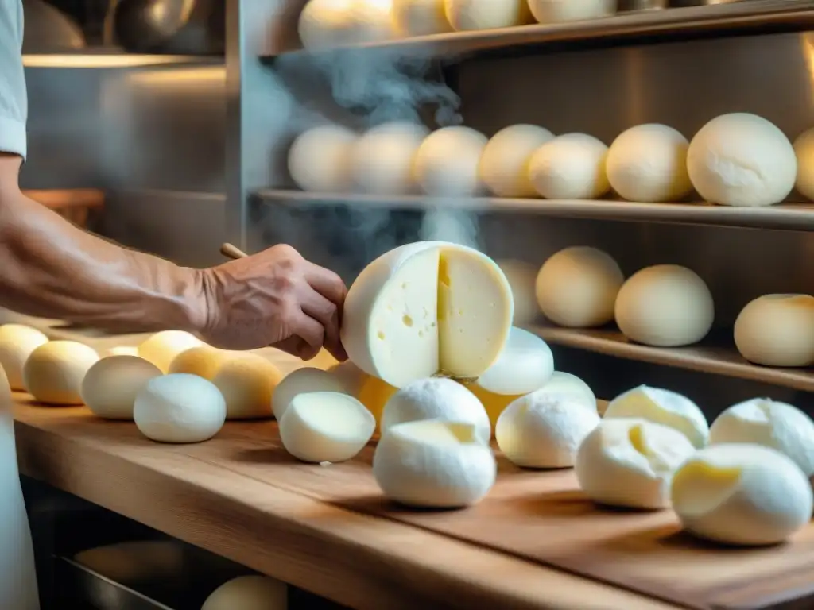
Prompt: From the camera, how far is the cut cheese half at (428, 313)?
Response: Roughly 59.6 inches

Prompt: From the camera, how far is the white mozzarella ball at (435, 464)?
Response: Roughly 48.9 inches

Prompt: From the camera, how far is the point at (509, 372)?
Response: Roughly 58.3 inches

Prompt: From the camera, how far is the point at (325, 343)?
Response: Roughly 61.3 inches

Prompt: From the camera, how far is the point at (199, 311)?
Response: Roughly 58.7 inches

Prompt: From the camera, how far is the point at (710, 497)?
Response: Roughly 46.4 inches

